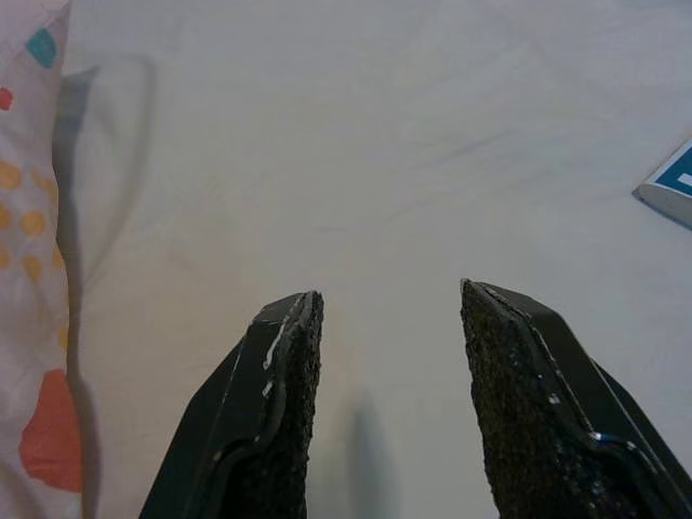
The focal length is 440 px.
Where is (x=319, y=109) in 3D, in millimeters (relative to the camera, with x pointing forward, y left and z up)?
(351, 26, 121)

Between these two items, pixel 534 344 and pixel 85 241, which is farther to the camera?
pixel 85 241

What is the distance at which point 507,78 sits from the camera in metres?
0.342

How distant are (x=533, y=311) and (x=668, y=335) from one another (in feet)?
0.600

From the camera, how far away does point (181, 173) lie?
0.330m

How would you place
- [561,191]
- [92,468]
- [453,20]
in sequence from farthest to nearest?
[453,20], [561,191], [92,468]

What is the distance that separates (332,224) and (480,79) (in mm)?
177

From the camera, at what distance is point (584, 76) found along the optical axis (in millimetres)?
332

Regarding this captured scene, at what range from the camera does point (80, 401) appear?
0.234 m

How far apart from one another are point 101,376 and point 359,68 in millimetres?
302

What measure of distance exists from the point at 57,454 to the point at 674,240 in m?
0.324

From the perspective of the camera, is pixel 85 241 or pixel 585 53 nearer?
pixel 85 241

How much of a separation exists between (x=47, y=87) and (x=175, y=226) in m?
0.128

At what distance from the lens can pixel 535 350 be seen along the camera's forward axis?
0.233 feet

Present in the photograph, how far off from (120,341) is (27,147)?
128 millimetres

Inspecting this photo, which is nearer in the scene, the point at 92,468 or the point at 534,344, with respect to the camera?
the point at 534,344

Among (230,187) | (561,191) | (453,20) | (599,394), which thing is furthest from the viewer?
(453,20)

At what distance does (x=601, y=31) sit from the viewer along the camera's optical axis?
0.360 meters

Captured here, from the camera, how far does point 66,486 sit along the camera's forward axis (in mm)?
188

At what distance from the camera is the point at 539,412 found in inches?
2.59

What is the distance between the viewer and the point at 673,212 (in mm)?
252

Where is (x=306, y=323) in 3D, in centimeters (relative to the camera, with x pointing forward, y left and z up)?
(9.0, 0.9, -1.3)

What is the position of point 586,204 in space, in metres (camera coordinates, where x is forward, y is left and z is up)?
(0.264, -0.140, 0.034)
